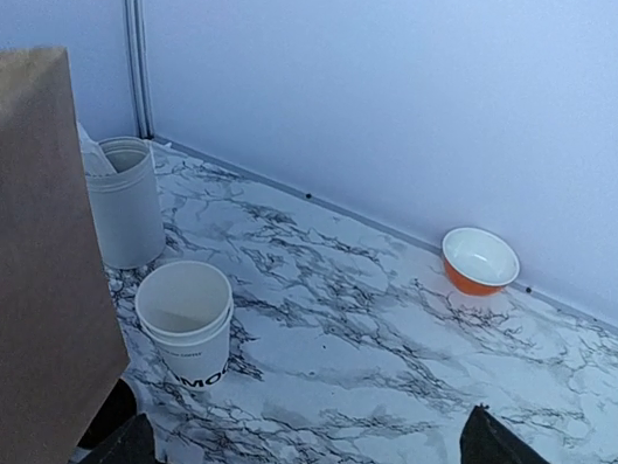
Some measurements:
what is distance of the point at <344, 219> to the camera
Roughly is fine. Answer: 66 centimeters.
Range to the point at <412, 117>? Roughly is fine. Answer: 55 centimeters.
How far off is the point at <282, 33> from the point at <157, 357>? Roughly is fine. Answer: 50 centimeters.
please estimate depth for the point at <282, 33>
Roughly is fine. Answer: 59 centimeters.
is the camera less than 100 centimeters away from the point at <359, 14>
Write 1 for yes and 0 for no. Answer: 1
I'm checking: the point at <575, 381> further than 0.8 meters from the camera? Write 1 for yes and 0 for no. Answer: 0
